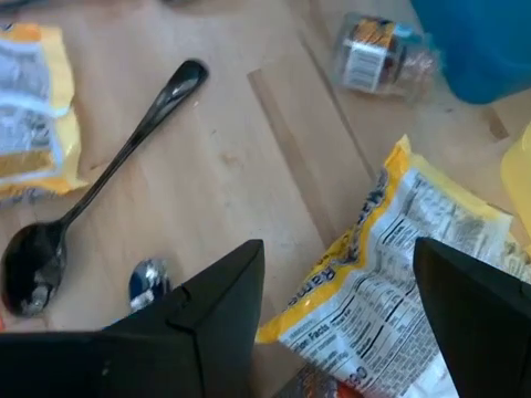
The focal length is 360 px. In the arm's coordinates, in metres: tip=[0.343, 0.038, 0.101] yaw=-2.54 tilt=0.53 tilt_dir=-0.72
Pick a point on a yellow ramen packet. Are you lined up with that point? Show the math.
Yellow ramen packet: at (20, 134)
Spot straight below the gripper: (354, 256)
Offset right in the image ≈ -0.193 m
Offset up in the image ≈ 0.069 m
Image right, in the arm's axes = (cos(yaw), sin(yaw)) = (cos(-2.54), sin(-2.54)) = (-0.824, -0.566)
Image up, in the arm's axes = (-sin(yaw), cos(yaw)) = (0.566, -0.824)
Move = offset right * image right + offset up * image up = -0.193 * (-0.824, -0.566) + 0.069 * (0.566, -0.824) = (0.198, 0.052) m
Goal = tip + move = (0.343, 0.038) + (0.198, 0.052) = (0.541, 0.090) m
Distance to move = sqrt(0.198^2 + 0.052^2) = 0.205 m
Lined up (within 0.02 m)? 0.205 >= 0.02, so no
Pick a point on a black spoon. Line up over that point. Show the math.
Black spoon: at (34, 252)
Spot straight below the gripper: (354, 256)
Offset right in the image ≈ -0.196 m
Offset up in the image ≈ 0.000 m
Image right, in the arm's axes = (cos(yaw), sin(yaw)) = (cos(-2.54), sin(-2.54)) = (-0.824, -0.566)
Image up, in the arm's axes = (-sin(yaw), cos(yaw)) = (0.566, -0.824)
Move = offset right * image right + offset up * image up = -0.196 * (-0.824, -0.566) + 0.000 * (0.566, -0.824) = (0.162, 0.111) m
Goal = tip + move = (0.343, 0.038) + (0.162, 0.111) = (0.505, 0.149) m
Distance to move = sqrt(0.162^2 + 0.111^2) = 0.196 m
Already lined up (within 0.02 m)? 0.196 >= 0.02, so no
